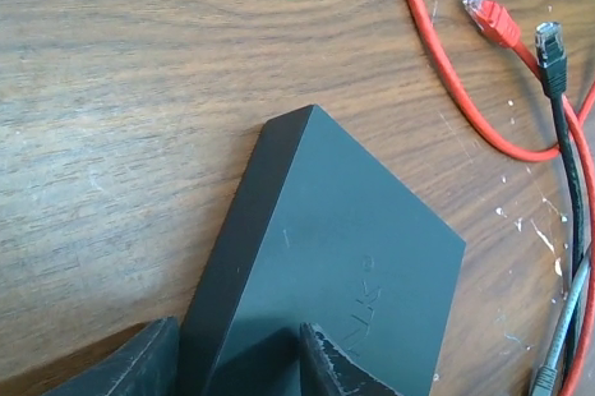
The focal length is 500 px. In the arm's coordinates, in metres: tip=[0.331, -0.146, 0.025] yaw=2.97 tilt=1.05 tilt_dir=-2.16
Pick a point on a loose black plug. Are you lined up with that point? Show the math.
Loose black plug: pixel (550, 42)
Spot straight below the gripper: (237, 332)
Error right in the image ≈ 0.202 m
Error up in the image ≈ 0.150 m
Image right, in the arm's axes = (cos(yaw), sin(yaw)) = (cos(2.97), sin(2.97)) = (-0.985, 0.171)
Image up, in the arm's axes = (-sin(yaw), cos(yaw)) = (-0.171, -0.985)
Move = error right · image right + error up · image up = 0.202 · (-0.985, 0.171) + 0.150 · (-0.171, -0.985) = (-0.225, -0.113) m
Goal = tip + move = (0.331, -0.146) + (-0.225, -0.113) = (0.106, -0.259) m
Length of the move = √((-0.225)² + (-0.113)²) = 0.252 m
Lined up (within 0.02 m)? 0.252 ≥ 0.02, so no
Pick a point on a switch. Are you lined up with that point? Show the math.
Switch: pixel (346, 247)
Spot straight below the gripper: (237, 332)
Error right in the image ≈ 0.037 m
Error up in the image ≈ 0.027 m
Image right, in the arm's axes = (cos(yaw), sin(yaw)) = (cos(2.97), sin(2.97)) = (-0.985, 0.171)
Image up, in the arm's axes = (-sin(yaw), cos(yaw)) = (-0.171, -0.985)
Move = error right · image right + error up · image up = 0.037 · (-0.985, 0.171) + 0.027 · (-0.171, -0.985) = (-0.041, -0.020) m
Goal = tip + move = (0.331, -0.146) + (-0.041, -0.020) = (0.290, -0.166) m
Length of the move = √((-0.041)² + (-0.020)²) = 0.046 m
Lined up (within 0.02 m)? 0.046 ≥ 0.02, so no
